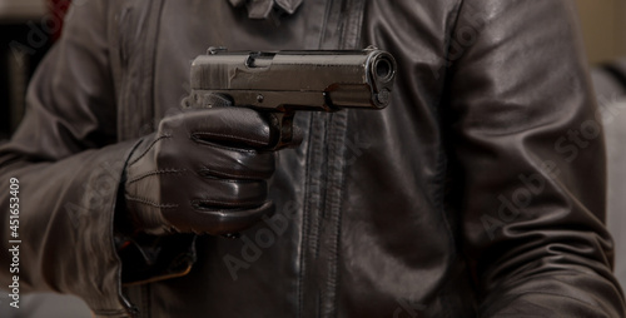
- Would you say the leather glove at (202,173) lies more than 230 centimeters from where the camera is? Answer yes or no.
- no
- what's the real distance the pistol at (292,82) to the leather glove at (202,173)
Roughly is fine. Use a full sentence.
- The distance separating the pistol at (292,82) and the leather glove at (202,173) is roughly 13 centimeters.
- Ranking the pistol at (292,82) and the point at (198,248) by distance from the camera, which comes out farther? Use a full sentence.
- Of the pistol at (292,82) and the point at (198,248), the one sitting further away is the point at (198,248).
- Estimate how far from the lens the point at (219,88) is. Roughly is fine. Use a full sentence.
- Along the camera's viewing axis, the point at (219,88) is 102 centimeters out.
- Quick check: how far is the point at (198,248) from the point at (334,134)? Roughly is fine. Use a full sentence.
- The 3D distance between the point at (198,248) and the point at (334,134) comes to 19 centimeters.
